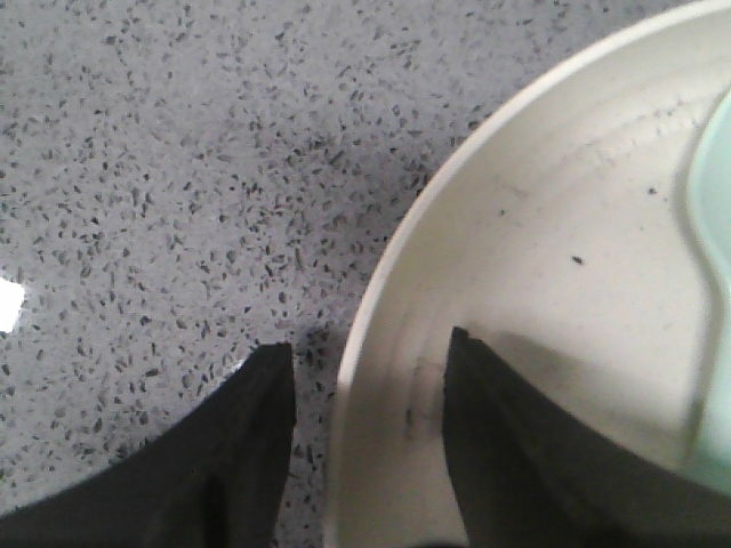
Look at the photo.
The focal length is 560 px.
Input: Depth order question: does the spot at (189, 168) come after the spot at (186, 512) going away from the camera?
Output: yes
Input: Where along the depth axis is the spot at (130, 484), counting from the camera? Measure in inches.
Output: about 2.7 inches
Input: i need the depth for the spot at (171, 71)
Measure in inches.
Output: about 6.1 inches
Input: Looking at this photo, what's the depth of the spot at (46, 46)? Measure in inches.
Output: about 6.3 inches
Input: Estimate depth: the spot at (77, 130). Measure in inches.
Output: about 6.1 inches
